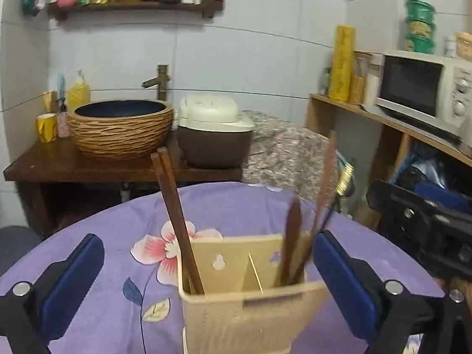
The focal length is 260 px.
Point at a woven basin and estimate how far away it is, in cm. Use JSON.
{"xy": [111, 129], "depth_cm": 71.1}
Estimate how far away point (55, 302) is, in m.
0.066
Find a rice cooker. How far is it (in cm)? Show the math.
Pixel: (213, 133)
Opposite edges: (177, 129), (251, 134)
Size in the image = √((251 - 177)² + (134 - 129)²) = 74 px
Physical size ≈ 21.6 cm
Distance = focal length × physical size / size in the image = 260 × 21.6 / 74 = 75.9 cm
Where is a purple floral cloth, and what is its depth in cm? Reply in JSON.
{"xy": [99, 353], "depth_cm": 22.7}
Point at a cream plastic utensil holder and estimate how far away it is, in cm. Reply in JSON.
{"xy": [244, 319], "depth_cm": 19.3}
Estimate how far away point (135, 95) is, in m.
1.103
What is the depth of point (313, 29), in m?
1.119
